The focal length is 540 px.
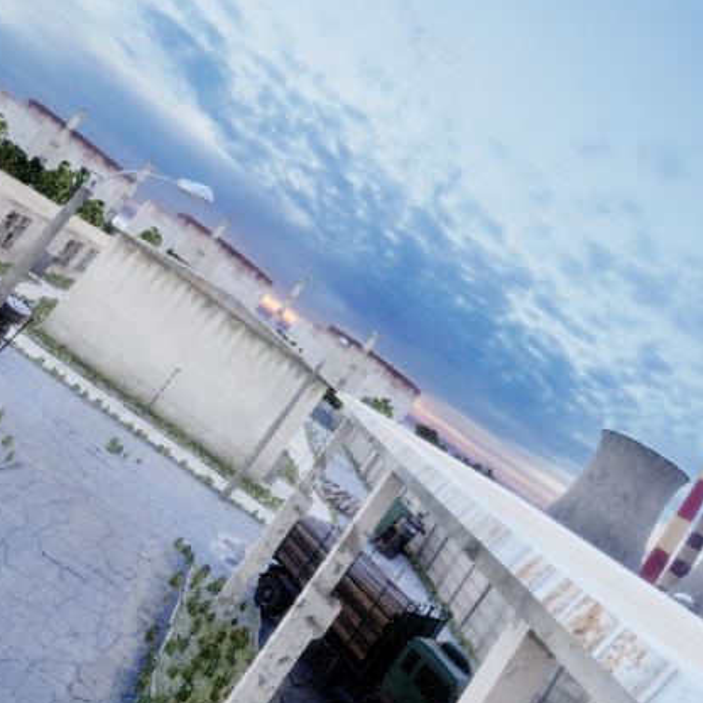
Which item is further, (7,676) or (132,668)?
(132,668)

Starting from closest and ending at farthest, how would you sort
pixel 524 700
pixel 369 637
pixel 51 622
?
1. pixel 524 700
2. pixel 51 622
3. pixel 369 637

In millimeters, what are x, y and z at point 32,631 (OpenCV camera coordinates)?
(-7122, 6179, 12446)

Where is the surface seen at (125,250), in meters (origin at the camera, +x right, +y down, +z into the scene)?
(-13.99, -6.28, 32.67)

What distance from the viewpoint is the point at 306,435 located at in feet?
244

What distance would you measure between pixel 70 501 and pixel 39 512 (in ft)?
5.81

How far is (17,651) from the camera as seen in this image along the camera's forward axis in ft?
38.4

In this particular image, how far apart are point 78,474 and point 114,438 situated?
475cm

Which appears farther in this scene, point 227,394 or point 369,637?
point 227,394

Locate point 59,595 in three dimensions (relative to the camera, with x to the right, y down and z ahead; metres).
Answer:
(-7.38, 6.10, 14.02)

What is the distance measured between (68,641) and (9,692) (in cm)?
216

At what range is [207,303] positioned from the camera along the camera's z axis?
33497 mm

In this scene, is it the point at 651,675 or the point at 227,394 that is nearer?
the point at 651,675

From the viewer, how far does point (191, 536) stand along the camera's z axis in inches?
878

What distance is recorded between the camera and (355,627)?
1820 cm

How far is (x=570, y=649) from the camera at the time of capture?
452cm

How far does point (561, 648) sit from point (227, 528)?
2311 cm

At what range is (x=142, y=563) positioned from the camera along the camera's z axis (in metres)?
18.0

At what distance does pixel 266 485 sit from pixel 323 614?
87.6ft

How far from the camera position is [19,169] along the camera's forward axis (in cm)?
6864

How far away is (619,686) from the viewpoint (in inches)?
157

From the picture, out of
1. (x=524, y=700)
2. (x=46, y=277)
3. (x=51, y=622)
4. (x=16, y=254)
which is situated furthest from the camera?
(x=46, y=277)

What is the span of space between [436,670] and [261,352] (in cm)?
2141
